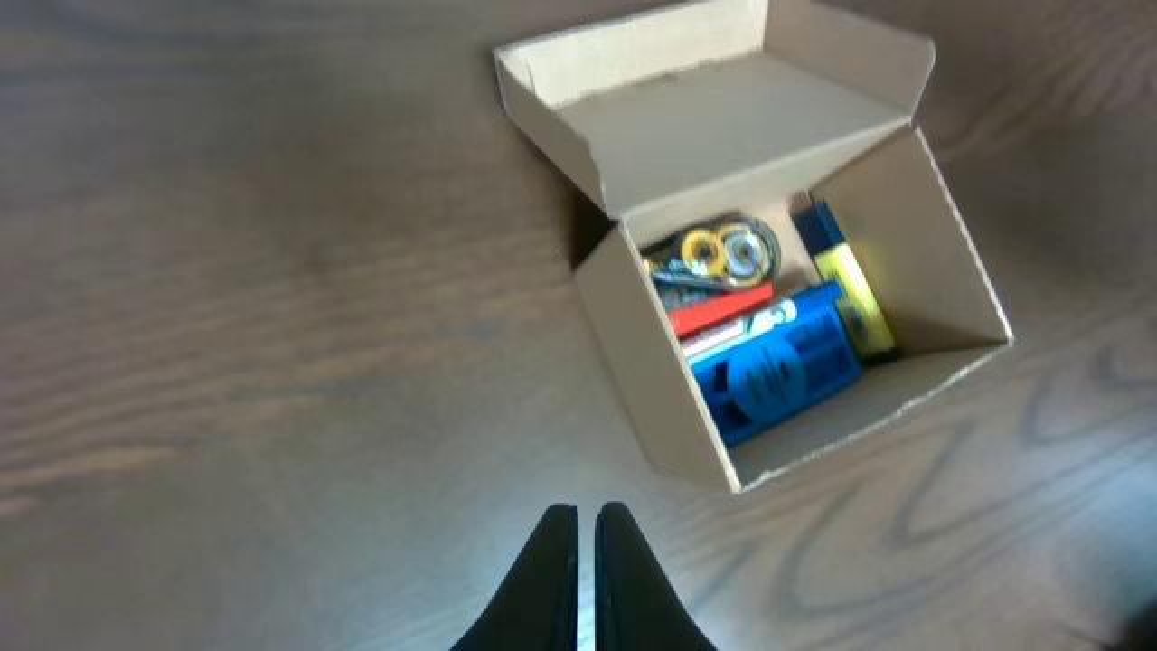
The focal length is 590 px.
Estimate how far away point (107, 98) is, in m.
0.314
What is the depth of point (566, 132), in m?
0.279
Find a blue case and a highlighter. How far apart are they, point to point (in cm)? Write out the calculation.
Blue case: pixel (765, 377), depth: about 35.5 cm
Highlighter: pixel (861, 315), depth: about 38.9 cm
Difference in the image plane: about 8.4 cm
Depth difference = 38.9 - 35.5 = 3.4 cm
Total distance = sqrt(difference in the image plane^2 + depth difference^2) = sqrt(8.4^2 + 3.4^2) = 9.1 cm
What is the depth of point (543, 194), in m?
0.368
